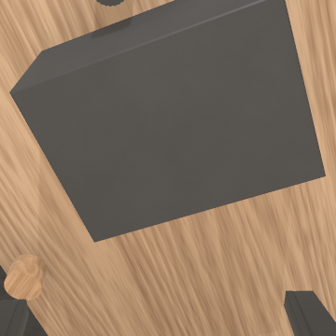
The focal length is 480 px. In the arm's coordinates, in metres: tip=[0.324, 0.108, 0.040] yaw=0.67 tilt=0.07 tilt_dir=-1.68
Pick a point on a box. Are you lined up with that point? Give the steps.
Box: at (173, 113)
Spot straight below the gripper: (162, 129)
Offset right in the image ≈ 0.005 m
Offset up in the image ≈ 0.008 m
Image right, in the arm's axes = (cos(yaw), sin(yaw)) = (cos(0.67), sin(0.67)) = (0.784, 0.621)
Image up, in the arm's axes = (-sin(yaw), cos(yaw)) = (-0.621, 0.784)
Move = offset right * image right + offset up * image up = 0.005 * (0.784, 0.621) + 0.008 * (-0.621, 0.784) = (-0.001, 0.009) m
Target = tip + move = (0.324, 0.108) + (-0.001, 0.009) = (0.323, 0.117) m
Length of the move = sqrt((-0.001)^2 + 0.009^2) = 0.009 m
Lined up (within 0.02 m)? 0.009 < 0.02, so yes
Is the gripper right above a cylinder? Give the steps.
Cylinder: at (26, 277)
Spot straight below the gripper: (162, 129)
Offset right in the image ≈ -0.103 m
Offset up in the image ≈ -0.145 m
Image right, in the arm's axes = (cos(yaw), sin(yaw)) = (cos(0.67), sin(0.67)) = (0.784, 0.621)
Image up, in the arm's axes = (-sin(yaw), cos(yaw)) = (-0.621, 0.784)
Move = offset right * image right + offset up * image up = -0.103 * (0.784, 0.621) + (-0.145) * (-0.621, 0.784) = (0.009, -0.178) m
Target = tip + move = (0.324, 0.108) + (0.009, -0.178) = (0.333, -0.070) m
Length of the move = sqrt(0.009^2 + (-0.178)^2) = 0.178 m
Lined up (within 0.02 m)? 0.178 >= 0.02, so no
